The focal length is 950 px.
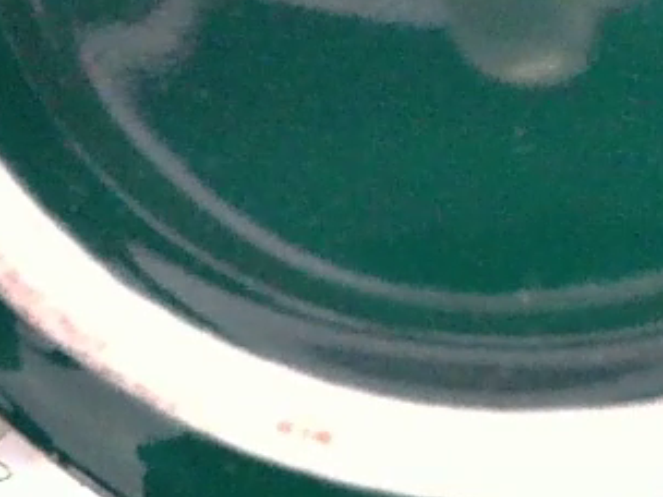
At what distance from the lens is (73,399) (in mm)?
61

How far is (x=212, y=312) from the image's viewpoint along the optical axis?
0.06 m

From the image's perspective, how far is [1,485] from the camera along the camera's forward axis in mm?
154

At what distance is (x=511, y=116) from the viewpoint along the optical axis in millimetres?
70

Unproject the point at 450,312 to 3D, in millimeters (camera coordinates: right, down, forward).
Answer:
(8, 4, 66)

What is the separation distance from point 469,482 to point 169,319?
0.02m

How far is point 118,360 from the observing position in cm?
6.1

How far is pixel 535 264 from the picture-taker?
2.61 inches

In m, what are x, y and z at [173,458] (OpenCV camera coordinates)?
(-0.010, 0.013, 0.060)

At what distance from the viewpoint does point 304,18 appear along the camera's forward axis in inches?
2.88

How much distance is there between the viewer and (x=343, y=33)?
73 mm

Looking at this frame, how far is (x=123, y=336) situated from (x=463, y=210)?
0.03 meters

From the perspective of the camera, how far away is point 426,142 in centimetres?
7.0

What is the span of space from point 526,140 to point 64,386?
37 mm

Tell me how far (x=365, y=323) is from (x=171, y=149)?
2.0 centimetres

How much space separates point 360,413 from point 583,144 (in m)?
0.03

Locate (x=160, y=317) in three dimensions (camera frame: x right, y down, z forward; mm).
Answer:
(-11, 5, 62)
